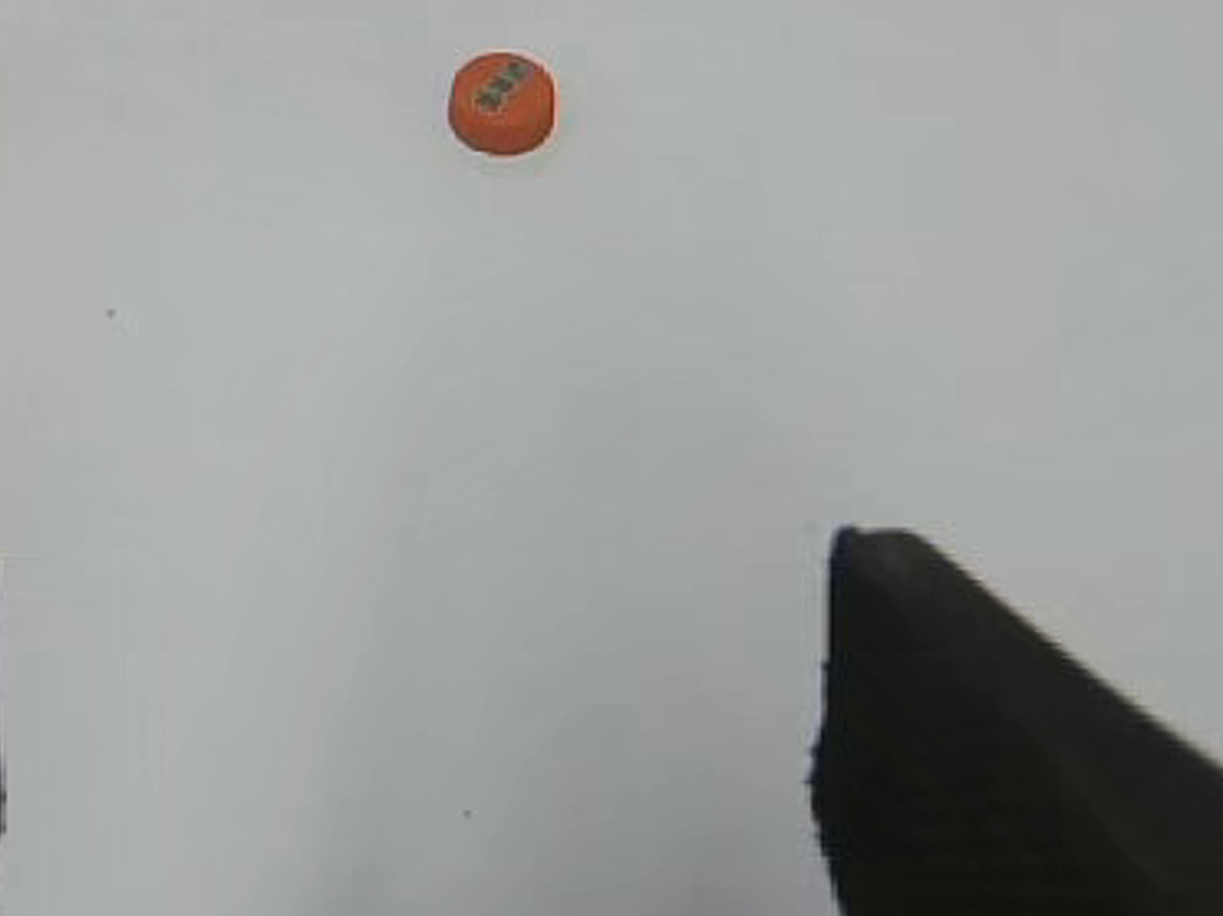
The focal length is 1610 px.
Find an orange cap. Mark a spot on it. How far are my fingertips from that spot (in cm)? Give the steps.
Where the fingertips would meet: at (420, 668), depth ≈ 12.1 cm
Orange cap: at (506, 100), depth ≈ 43.8 cm
Ahead = object depth - fingertip depth = 43.8 - 12.1 = 31.7 cm
Right of the fingertips ≈ 2.0 cm
Down from the fingertips ≈ -8.7 cm
Total distance = √(ahead² + right² + down²) = √(31.7² + 2.0² + (-8.7)²) = 32.9 cm
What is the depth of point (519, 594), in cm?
36.8
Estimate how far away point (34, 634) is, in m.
0.356
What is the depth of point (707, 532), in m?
0.380
